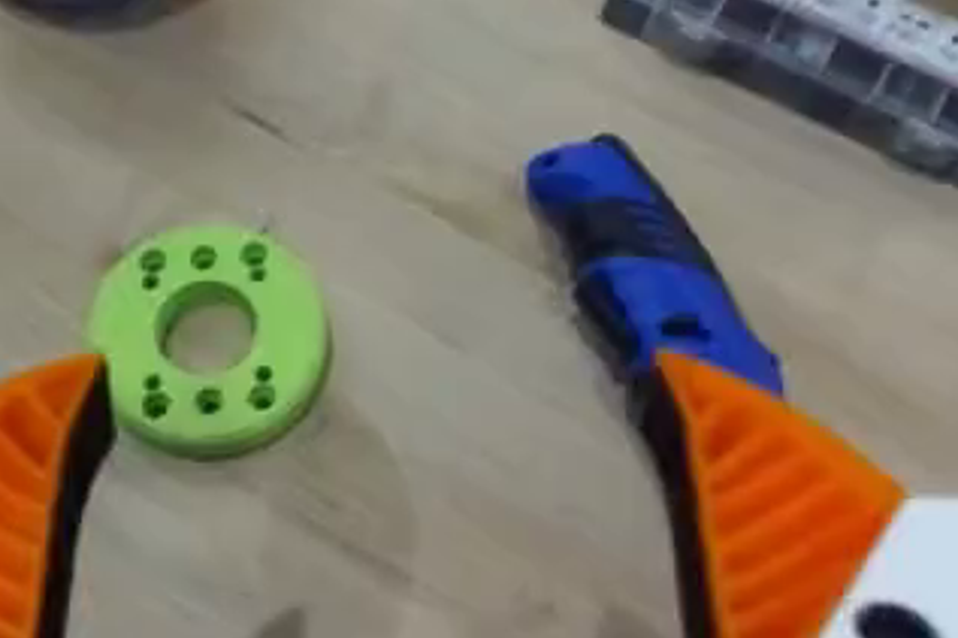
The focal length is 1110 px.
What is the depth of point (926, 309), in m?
0.44
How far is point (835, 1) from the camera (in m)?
0.45
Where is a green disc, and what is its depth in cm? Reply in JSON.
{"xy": [210, 343], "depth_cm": 42.8}
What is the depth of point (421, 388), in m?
0.43
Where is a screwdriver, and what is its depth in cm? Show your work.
Position in the image: (645, 291)
Edge pixels: (591, 319), (702, 246)
Size in pixels = sqrt((702 - 591)^2 + (319 - 246)^2) = 133 px
Real size: about 4.8 cm
Distance from the camera = focal length * real size / size in pixels = 1110 * 4.8 / 133 = 40.1 cm
